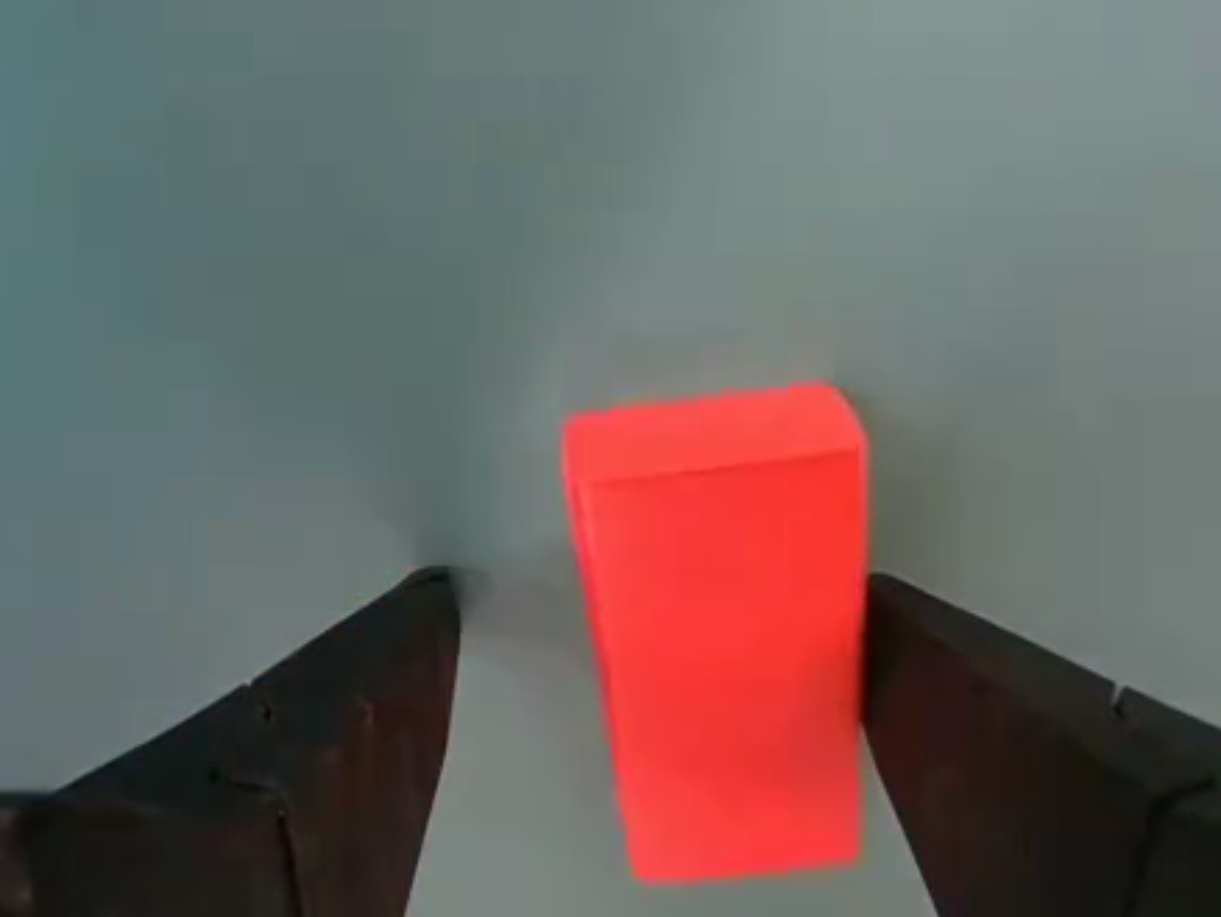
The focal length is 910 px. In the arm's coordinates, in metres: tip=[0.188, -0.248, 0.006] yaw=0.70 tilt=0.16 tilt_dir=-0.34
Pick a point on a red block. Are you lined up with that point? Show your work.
Red block: at (715, 625)
Spot straight below the gripper: (657, 608)
Error right in the picture ≈ 0.004 m
Error up in the picture ≈ 0.009 m
Picture right, in the arm's axes = (cos(yaw), sin(yaw)) = (cos(0.70), sin(0.70)) = (0.765, 0.644)
Picture up, in the arm's axes = (-sin(yaw), cos(yaw)) = (-0.644, 0.765)
Move = error right * picture right + error up * picture up = 0.004 * (0.765, 0.644) + 0.009 * (-0.644, 0.765) = (-0.003, 0.009) m
New position = tip + move = (0.188, -0.248) + (-0.003, 0.009) = (0.185, -0.239) m
Distance to move = sqrt((-0.003)^2 + 0.009^2) = 0.009 m
Lined up (within 0.02 m)? 0.009 < 0.02, so yes
